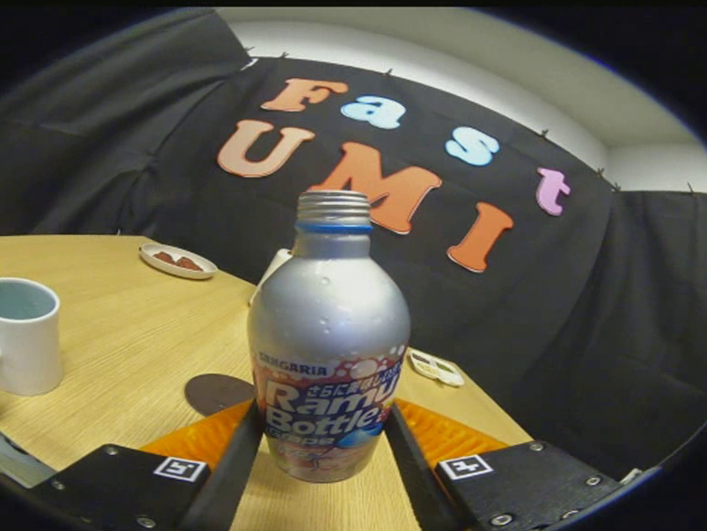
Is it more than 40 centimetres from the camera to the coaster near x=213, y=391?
No.
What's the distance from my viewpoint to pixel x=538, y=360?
85.3 centimetres.
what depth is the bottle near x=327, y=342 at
9.2 centimetres.
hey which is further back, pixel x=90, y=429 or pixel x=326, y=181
Pixel x=326, y=181.
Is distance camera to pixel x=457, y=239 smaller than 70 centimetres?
No.
